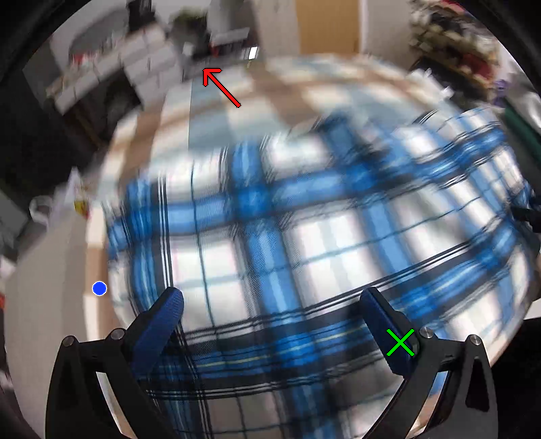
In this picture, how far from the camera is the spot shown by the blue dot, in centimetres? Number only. 14.2
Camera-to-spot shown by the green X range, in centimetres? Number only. 6.1
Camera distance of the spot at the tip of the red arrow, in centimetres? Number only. 83.4
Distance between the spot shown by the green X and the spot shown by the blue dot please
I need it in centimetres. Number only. 23.2
